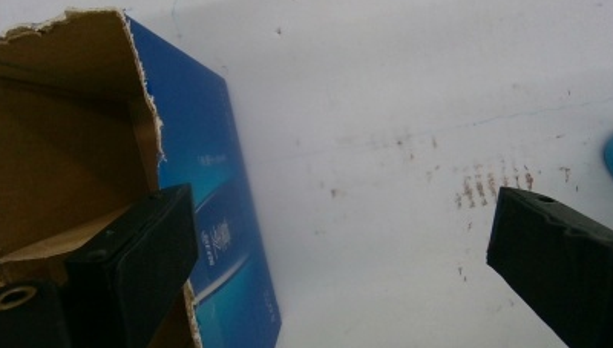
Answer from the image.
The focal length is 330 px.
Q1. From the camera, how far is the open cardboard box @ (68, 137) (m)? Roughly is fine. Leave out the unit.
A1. 0.23

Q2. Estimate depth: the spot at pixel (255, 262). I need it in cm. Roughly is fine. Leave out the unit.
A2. 29

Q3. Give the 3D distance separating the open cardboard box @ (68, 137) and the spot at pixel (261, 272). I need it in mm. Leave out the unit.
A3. 183

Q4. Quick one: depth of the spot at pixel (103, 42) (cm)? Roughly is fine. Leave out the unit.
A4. 18

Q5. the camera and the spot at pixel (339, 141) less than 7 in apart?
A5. no

